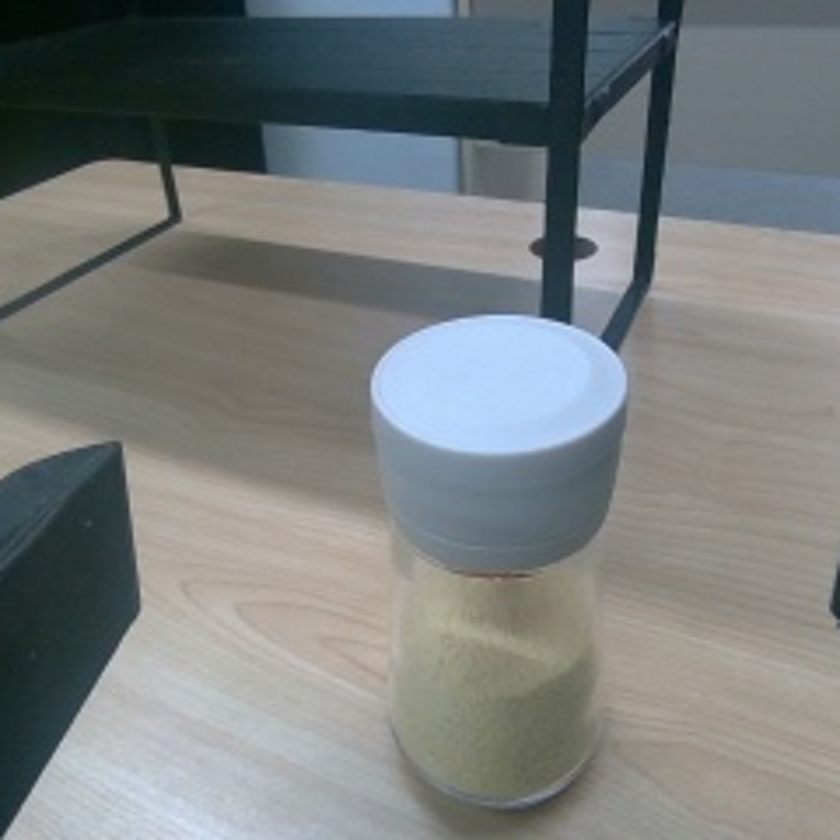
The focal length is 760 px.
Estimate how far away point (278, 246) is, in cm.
75.7
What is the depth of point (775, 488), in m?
0.419
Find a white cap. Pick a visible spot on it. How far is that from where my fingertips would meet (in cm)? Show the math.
Where the fingertips would meet: pixel (475, 464), depth ≈ 11.2 cm
White cap: pixel (495, 386), depth ≈ 23.2 cm
Forward = object depth − fingertip depth = 23.2 − 11.2 = 12.0 cm
Right of the fingertips ≈ 1.5 cm
Down from the fingertips ≈ -1.7 cm
Straight-line distance = √(forward² + right² + down²) = √(12.0² + 1.5² + (-1.7)²) = 12.2 cm
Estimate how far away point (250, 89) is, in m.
0.414
